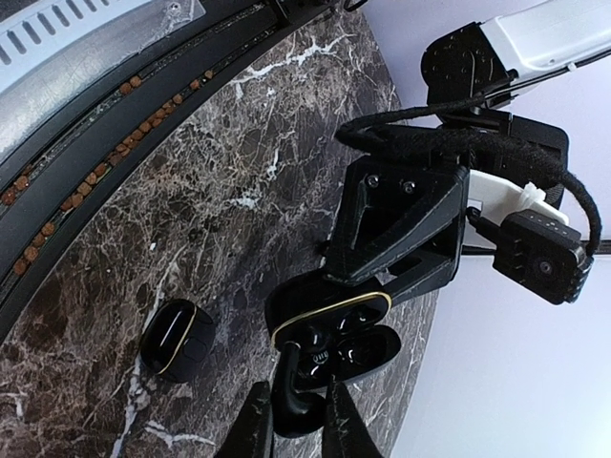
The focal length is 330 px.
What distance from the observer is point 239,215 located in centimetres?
25.4

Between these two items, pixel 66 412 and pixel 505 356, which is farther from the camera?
pixel 505 356

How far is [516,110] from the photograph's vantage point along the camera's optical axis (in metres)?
0.514

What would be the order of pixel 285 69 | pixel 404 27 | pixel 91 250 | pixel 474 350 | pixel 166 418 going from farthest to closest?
1. pixel 474 350
2. pixel 404 27
3. pixel 285 69
4. pixel 166 418
5. pixel 91 250

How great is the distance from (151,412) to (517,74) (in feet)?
1.178

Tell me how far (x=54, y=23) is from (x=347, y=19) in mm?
410

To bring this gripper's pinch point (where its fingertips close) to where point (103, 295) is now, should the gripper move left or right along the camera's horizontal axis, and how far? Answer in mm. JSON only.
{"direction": "left", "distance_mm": 113}

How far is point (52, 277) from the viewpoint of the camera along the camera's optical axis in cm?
14.2

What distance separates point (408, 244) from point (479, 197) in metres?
0.070

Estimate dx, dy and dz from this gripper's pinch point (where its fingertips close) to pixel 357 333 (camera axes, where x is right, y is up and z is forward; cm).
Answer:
(2.7, 0.6, 4.4)

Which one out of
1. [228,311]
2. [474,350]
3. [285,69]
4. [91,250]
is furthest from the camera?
[474,350]

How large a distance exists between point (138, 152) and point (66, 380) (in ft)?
0.477

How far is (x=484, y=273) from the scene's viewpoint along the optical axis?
78.6 cm

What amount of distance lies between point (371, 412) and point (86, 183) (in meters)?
0.503

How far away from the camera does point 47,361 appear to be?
13.4 centimetres

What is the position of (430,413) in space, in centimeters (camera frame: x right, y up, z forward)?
(30.1, -41.3, 61.5)

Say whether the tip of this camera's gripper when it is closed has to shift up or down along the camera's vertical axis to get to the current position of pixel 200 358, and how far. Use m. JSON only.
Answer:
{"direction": "down", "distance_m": 0.031}

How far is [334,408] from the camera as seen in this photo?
7.4 centimetres

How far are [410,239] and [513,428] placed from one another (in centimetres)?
67.5

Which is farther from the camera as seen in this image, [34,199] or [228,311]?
[228,311]

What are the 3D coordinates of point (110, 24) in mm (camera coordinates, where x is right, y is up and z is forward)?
(-119, 131, 157)

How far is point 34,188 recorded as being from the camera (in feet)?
0.442

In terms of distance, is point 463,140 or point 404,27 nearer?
point 463,140

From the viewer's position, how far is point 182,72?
20.8 cm

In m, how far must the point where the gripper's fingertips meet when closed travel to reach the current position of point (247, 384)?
0.186

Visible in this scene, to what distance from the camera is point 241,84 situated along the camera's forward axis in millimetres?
254

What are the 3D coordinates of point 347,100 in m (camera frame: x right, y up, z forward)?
(0.066, 0.168, 0.399)
